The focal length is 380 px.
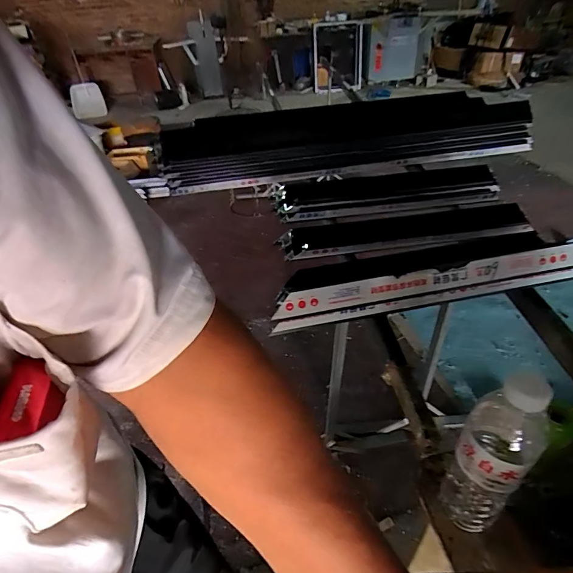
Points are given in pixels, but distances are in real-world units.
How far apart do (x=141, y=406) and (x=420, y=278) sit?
1.653 ft

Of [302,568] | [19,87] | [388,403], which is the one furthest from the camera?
[388,403]

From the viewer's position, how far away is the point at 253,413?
230 millimetres

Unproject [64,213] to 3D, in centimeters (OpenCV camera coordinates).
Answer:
(-10.4, -3.4, 17.8)

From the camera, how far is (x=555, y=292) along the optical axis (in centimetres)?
192.9

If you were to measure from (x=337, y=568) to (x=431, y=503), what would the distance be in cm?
29.5

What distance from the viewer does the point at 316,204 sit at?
893mm

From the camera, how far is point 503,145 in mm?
1161

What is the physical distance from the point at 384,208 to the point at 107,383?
803 millimetres

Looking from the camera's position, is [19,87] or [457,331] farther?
[457,331]

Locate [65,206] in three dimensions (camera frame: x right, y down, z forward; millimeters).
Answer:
(-105, -38, 179)

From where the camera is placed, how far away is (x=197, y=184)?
110.4 cm

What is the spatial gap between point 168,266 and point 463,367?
5.473ft

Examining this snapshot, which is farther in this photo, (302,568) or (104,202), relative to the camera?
(302,568)

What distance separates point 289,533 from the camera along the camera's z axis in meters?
0.221

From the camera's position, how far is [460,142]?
3.669ft

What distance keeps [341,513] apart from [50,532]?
18.1cm

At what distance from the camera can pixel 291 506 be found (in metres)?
0.221

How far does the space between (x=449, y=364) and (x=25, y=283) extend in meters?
1.707

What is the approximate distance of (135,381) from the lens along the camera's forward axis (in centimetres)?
22.6

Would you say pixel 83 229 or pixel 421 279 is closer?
pixel 83 229

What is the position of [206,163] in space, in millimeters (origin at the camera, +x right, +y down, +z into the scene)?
(-223, -343, 1053)

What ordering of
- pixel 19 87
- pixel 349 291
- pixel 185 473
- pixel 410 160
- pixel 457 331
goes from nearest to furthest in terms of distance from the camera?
pixel 19 87 → pixel 185 473 → pixel 349 291 → pixel 410 160 → pixel 457 331
